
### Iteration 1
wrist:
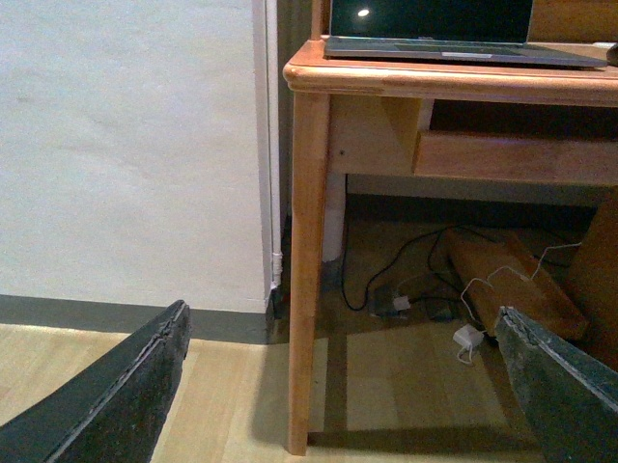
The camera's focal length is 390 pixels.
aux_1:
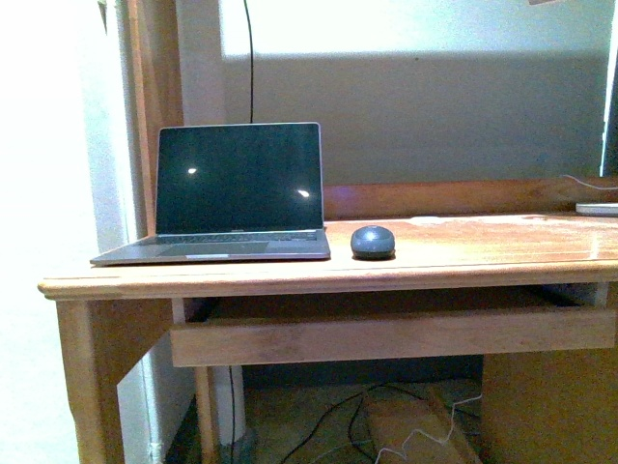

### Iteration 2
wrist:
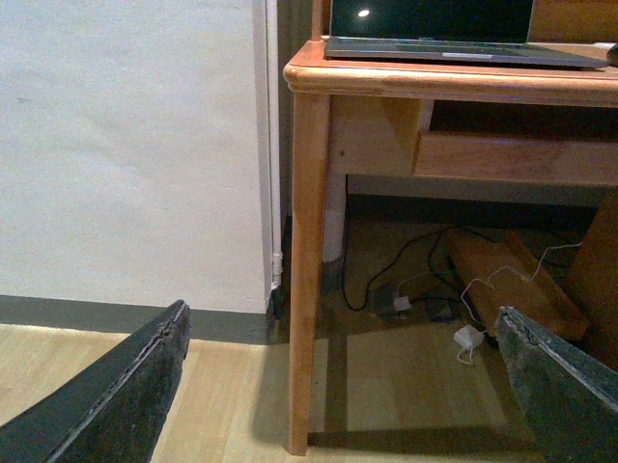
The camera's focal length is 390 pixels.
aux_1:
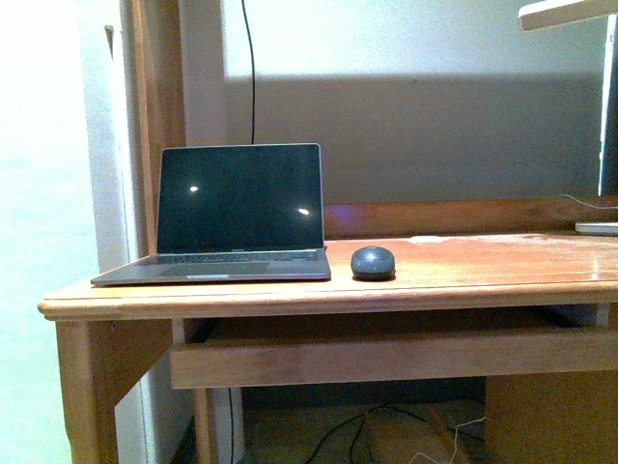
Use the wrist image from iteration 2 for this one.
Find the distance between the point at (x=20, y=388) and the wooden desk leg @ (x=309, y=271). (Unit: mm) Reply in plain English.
I get 815 mm.
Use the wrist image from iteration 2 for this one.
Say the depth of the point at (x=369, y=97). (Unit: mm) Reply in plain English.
About 421 mm from the camera.
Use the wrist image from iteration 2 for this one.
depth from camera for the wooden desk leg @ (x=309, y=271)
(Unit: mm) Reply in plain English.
The wooden desk leg @ (x=309, y=271) sits about 525 mm away.
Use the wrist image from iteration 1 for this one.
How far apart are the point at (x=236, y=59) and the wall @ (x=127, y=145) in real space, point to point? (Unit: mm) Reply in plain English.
Approximately 278 mm.
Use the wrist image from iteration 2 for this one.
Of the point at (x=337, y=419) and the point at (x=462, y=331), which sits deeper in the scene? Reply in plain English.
The point at (x=462, y=331) lies farther out.
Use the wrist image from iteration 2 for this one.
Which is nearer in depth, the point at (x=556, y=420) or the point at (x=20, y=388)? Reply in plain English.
The point at (x=556, y=420) sits closer.
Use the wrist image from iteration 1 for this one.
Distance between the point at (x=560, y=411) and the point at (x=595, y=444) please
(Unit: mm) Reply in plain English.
My estimate is 8 mm.
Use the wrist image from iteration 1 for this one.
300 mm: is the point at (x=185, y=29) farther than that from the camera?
yep
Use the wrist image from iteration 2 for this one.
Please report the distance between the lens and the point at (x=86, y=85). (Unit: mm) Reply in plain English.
The camera is 691 mm from the point at (x=86, y=85).
